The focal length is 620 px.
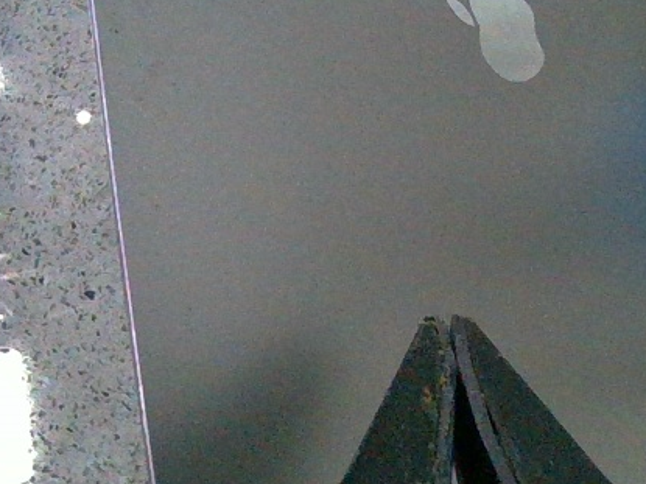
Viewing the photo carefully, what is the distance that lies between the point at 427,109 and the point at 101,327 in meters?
0.139

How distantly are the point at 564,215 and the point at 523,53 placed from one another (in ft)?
0.214

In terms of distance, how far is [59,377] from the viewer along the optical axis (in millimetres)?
227

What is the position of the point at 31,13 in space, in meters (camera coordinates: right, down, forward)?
(-0.112, -0.088, 0.242)

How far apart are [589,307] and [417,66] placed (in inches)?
4.29

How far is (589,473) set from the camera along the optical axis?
6.6 cm

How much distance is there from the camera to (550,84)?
23.1cm

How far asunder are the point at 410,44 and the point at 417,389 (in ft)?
0.555

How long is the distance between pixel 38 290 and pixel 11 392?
0.117 feet

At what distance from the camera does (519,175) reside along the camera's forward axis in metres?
0.225

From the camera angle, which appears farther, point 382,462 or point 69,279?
point 69,279

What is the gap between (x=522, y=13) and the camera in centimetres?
23.4

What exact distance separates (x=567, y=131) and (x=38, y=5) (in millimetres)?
210

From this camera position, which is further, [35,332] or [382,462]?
[35,332]

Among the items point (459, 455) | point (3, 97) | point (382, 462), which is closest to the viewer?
point (382, 462)

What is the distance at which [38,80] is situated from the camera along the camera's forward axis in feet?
0.782

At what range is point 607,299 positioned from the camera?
8.79 inches

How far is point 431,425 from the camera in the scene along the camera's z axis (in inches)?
2.90

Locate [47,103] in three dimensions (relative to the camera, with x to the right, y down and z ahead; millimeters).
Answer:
(-102, -52, 237)

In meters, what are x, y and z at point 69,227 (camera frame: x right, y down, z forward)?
(-0.091, -0.005, 0.232)

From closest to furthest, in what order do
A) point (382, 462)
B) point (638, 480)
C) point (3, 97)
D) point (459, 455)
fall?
point (382, 462), point (459, 455), point (638, 480), point (3, 97)

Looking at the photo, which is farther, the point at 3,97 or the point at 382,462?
the point at 3,97

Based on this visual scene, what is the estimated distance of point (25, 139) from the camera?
0.774ft
